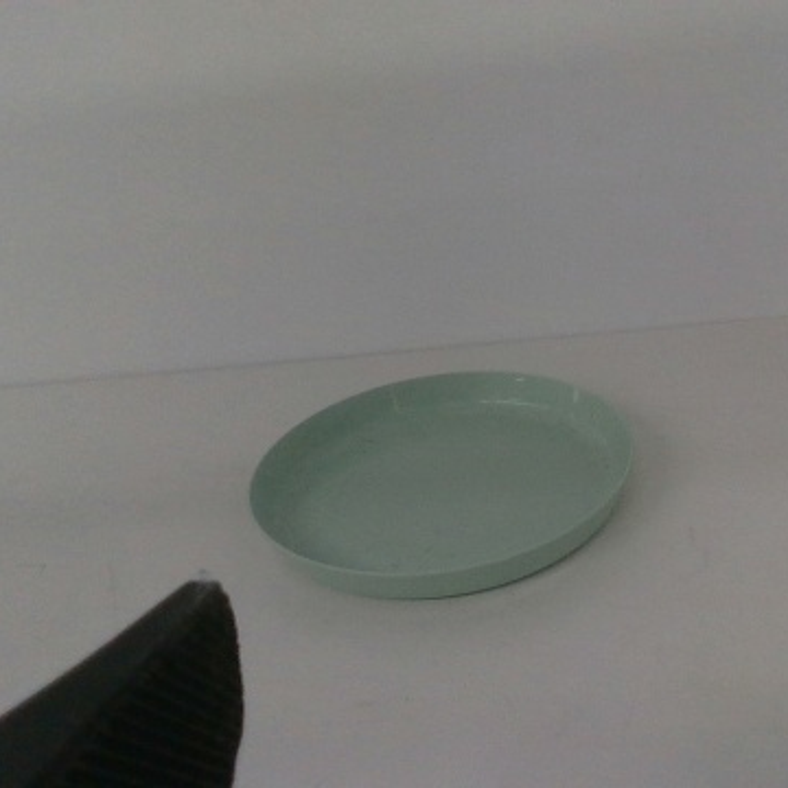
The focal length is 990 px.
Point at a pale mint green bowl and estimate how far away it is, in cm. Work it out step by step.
Position in the image: (438, 484)
Edges: (255, 512), (630, 459)
Apparent size = sqrt((630 - 255)^2 + (512 - 459)^2) = 379 px
Real size: about 17.9 cm
Distance = focal length * real size / apparent size = 990 * 17.9 / 379 = 46.8 cm
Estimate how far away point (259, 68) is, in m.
0.568
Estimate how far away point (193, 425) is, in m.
0.583
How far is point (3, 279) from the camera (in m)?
0.632
